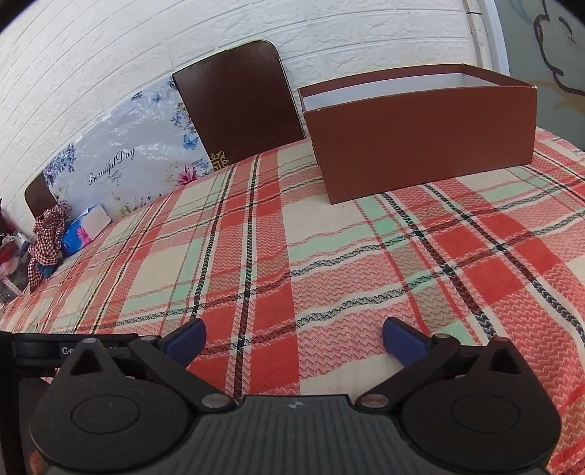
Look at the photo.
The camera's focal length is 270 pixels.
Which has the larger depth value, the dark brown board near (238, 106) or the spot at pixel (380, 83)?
the dark brown board near (238, 106)
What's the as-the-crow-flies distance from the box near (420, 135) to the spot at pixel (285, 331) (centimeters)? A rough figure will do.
~22 centimeters
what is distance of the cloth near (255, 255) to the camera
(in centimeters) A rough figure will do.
~26 centimeters
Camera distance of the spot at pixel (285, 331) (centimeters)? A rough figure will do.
~18 centimeters
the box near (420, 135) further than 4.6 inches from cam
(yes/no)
yes
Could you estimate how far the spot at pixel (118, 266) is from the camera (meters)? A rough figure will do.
~0.35 meters
